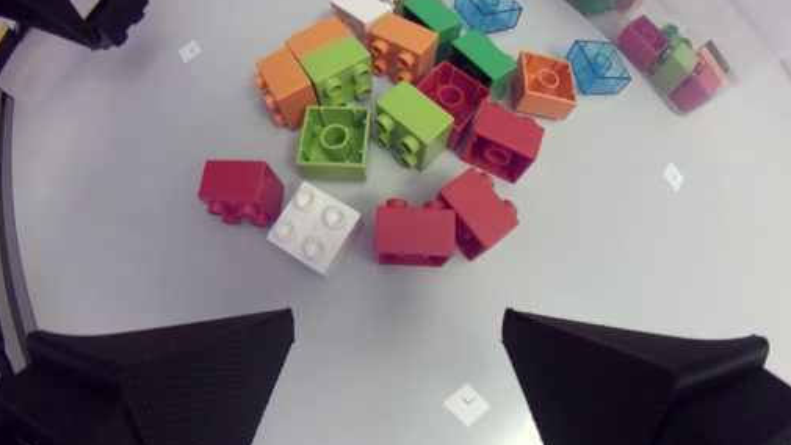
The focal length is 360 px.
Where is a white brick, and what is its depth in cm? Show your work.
Location: (314, 224)
Opposite edges: (295, 257), (333, 198)
Span in pixels = sqrt((333 - 295)^2 + (257 - 198)^2) = 70 px
Real span: about 3.1 cm
Depth = focal length * real span / span in pixels = 360 * 3.1 / 70 = 15.9 cm
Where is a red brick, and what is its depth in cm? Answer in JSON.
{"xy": [241, 190], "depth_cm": 14.2}
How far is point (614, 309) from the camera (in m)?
0.165
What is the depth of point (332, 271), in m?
0.163
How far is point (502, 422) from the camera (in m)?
0.150
